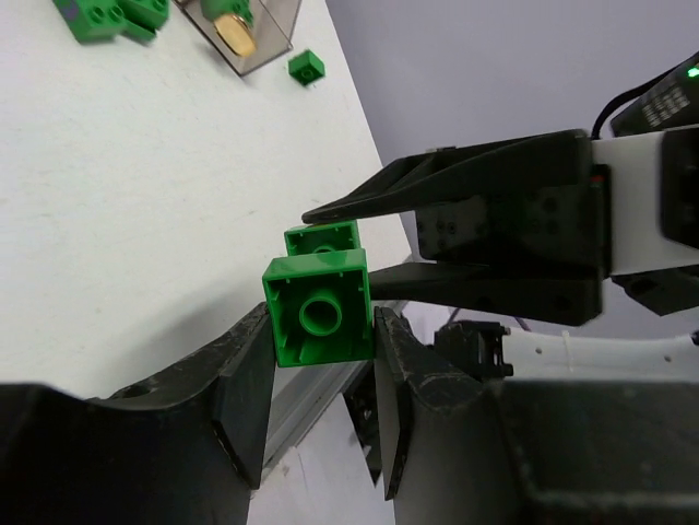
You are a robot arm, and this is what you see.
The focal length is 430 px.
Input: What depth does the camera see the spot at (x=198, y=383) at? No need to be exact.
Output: I'd estimate 80 mm.
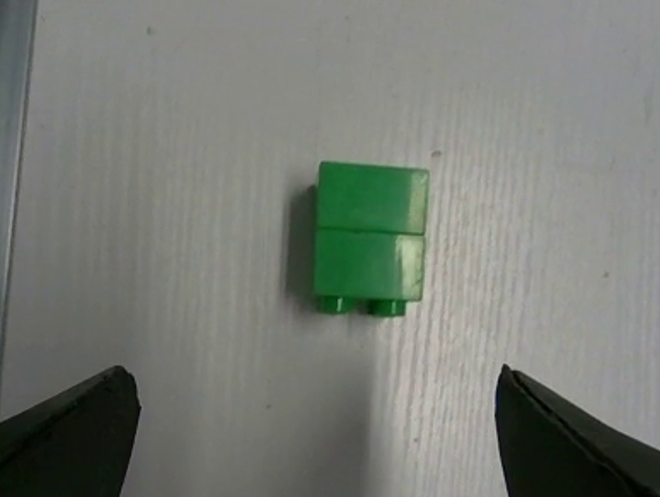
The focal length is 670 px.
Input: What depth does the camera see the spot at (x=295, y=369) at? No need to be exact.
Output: I'd estimate 216 mm.
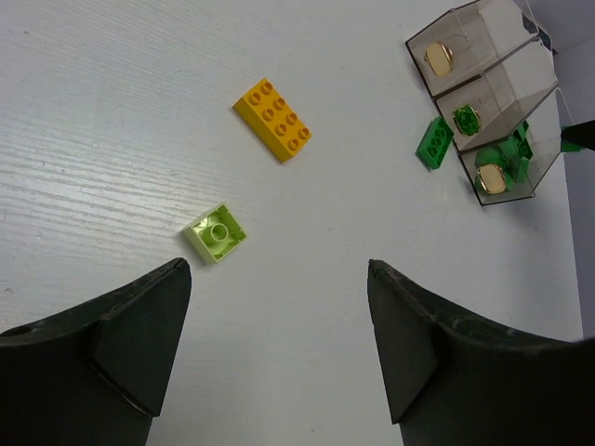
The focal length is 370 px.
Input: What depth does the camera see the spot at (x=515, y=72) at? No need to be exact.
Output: I'd estimate 577 mm.
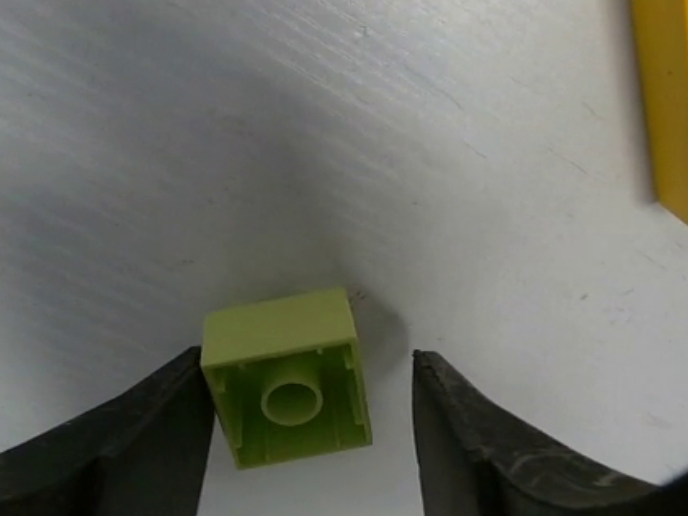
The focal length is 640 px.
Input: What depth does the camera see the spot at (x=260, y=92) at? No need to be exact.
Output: I'd estimate 124 mm.
